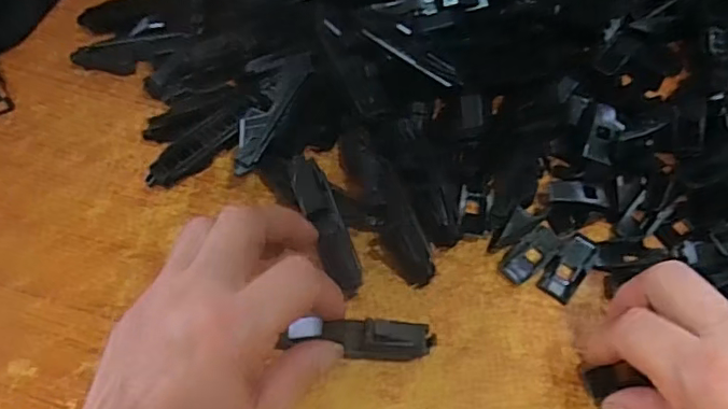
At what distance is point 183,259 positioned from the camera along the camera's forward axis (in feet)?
0.85

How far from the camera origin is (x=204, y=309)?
9.16 inches

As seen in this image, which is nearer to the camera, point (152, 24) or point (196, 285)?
point (196, 285)

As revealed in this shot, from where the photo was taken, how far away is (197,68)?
377 millimetres

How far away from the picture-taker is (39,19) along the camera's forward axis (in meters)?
0.43

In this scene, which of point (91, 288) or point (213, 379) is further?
point (91, 288)

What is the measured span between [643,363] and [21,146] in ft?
1.17

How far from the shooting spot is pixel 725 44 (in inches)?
15.63

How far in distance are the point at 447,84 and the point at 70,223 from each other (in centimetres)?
23.3

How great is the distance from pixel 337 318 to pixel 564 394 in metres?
0.12

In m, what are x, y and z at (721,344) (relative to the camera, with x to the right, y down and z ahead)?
(0.134, 0.053, 0.226)

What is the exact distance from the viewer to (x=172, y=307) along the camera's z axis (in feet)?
0.78

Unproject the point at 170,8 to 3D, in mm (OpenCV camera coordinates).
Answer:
(-133, -135, 413)

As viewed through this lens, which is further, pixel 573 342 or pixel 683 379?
pixel 573 342

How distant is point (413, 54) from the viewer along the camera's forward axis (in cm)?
36.0

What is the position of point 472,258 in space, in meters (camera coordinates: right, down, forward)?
(0.061, 0.031, 0.338)

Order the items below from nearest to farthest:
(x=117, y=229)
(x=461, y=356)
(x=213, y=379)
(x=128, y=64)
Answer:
(x=213, y=379)
(x=461, y=356)
(x=117, y=229)
(x=128, y=64)

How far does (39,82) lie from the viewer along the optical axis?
1.293 feet

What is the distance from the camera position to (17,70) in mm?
397

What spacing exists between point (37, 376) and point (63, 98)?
184 mm

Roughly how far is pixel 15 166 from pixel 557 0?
367 mm

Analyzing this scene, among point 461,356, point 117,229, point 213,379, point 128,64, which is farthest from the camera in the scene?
point 128,64

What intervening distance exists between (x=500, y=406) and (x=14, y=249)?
26.8 centimetres
